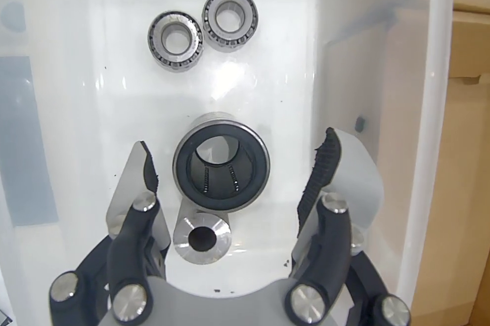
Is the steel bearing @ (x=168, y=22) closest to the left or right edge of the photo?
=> Left.
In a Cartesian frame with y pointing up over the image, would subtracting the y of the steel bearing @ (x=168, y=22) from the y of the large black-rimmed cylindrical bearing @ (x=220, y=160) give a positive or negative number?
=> Negative.
